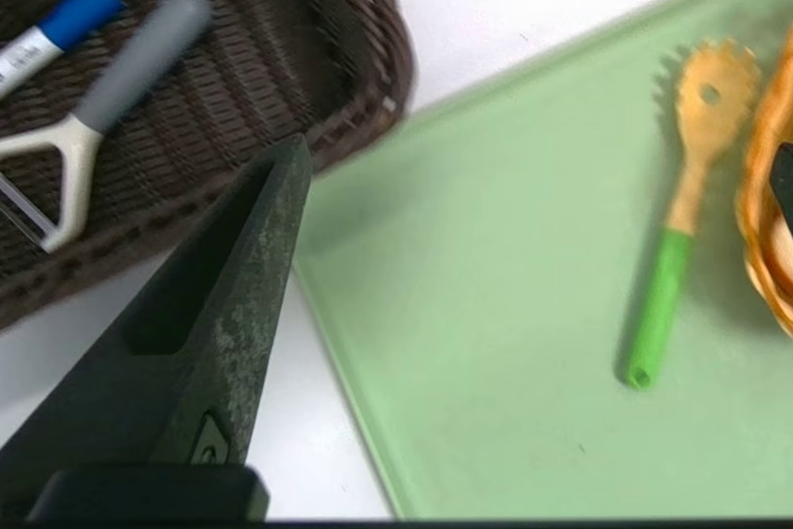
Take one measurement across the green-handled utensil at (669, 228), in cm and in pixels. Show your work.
Real size ≈ 16.0 cm
Edges: (633, 340), (732, 42)
Size in pixels = √((732 - 633)² + (340 - 42)²) = 314 px
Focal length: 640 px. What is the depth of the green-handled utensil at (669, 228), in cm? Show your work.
Distance from the camera = focal length × real size / size in pixels = 640 × 16.0 / 314 = 32.6 cm
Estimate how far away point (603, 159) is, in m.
0.330
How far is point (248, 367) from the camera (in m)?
0.089
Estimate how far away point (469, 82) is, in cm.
34.2
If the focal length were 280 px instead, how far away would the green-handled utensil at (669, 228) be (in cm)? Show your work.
Distance from the camera = focal length × real size / size in pixels = 280 × 16.0 / 314 = 14.3 cm
